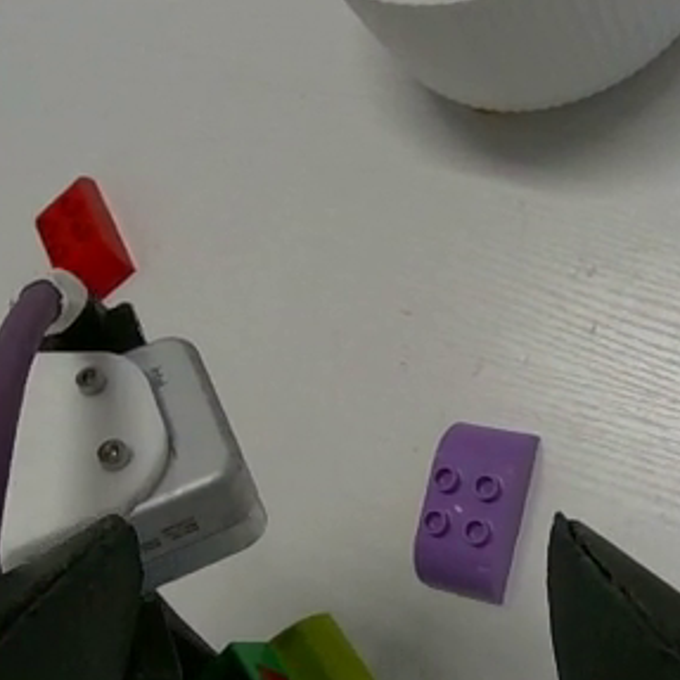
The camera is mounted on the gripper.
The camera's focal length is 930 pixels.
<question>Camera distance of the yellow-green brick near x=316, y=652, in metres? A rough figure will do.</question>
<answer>0.32 metres.</answer>
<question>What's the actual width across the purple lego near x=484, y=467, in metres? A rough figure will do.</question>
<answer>0.03 metres.</answer>
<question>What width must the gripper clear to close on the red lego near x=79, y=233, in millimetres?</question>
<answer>34 millimetres.</answer>
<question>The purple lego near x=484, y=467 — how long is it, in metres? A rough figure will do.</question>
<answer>0.06 metres.</answer>
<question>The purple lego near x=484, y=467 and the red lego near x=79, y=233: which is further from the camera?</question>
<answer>The red lego.</answer>
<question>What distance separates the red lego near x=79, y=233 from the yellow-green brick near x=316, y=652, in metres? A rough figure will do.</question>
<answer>0.25 metres.</answer>
